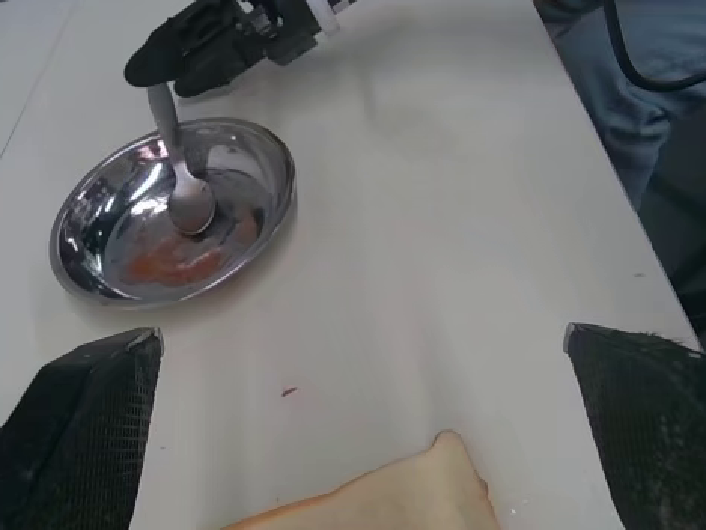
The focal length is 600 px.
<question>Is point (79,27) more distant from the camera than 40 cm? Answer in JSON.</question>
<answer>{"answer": true}</answer>
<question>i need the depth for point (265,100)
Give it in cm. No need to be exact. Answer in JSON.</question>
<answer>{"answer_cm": 41}</answer>
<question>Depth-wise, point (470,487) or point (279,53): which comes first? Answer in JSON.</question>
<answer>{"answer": "point (470,487)"}</answer>
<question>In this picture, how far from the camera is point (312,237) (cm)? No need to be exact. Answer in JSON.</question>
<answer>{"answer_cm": 32}</answer>
